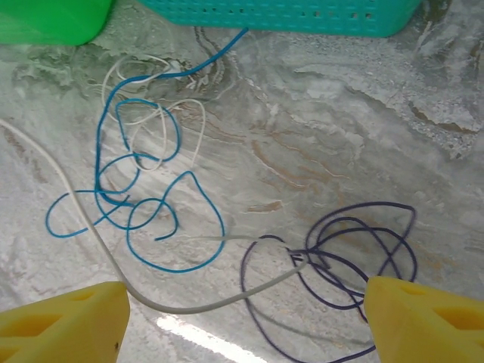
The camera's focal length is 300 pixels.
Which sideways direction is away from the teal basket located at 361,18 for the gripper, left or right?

Left.

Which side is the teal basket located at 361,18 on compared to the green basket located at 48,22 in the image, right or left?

Right.

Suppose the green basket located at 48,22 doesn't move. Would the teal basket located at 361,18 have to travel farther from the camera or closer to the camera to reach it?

Farther.

